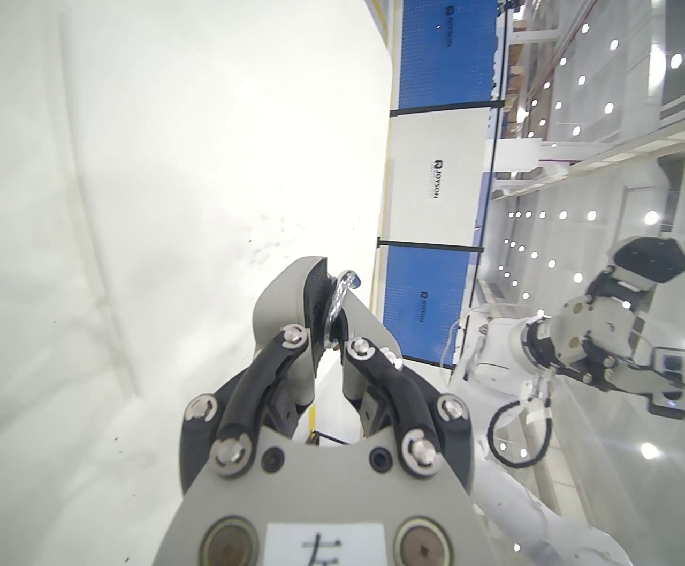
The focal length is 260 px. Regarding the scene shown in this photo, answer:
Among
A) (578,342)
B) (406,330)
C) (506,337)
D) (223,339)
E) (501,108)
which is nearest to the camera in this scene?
(223,339)

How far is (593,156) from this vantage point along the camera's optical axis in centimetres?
460.5

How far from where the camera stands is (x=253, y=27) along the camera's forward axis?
17.7 centimetres

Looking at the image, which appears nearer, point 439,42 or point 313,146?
point 313,146

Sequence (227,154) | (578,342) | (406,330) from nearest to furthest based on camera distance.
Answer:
(227,154)
(578,342)
(406,330)

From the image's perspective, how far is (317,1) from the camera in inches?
9.33

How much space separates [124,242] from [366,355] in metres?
0.137

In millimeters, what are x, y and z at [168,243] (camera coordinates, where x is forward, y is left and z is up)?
(153, 100, 24)

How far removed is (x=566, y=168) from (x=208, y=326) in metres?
7.467

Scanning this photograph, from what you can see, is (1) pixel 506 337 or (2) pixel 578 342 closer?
(2) pixel 578 342

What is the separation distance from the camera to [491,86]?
2251mm

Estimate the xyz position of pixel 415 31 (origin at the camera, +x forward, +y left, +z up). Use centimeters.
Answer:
(235.8, -81.0, 247.2)

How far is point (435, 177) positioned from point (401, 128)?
2.071 ft

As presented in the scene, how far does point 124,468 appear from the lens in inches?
5.91

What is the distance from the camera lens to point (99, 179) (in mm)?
115

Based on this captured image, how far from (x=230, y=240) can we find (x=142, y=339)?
8.9cm

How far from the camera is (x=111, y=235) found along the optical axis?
124 mm

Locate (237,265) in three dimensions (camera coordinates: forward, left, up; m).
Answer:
(0.208, 0.078, 0.014)

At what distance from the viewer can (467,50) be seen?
223.8 cm

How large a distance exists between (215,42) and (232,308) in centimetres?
18.6

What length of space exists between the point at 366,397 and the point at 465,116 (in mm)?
3124

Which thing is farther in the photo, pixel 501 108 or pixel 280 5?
pixel 501 108

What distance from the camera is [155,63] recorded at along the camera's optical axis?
125 mm
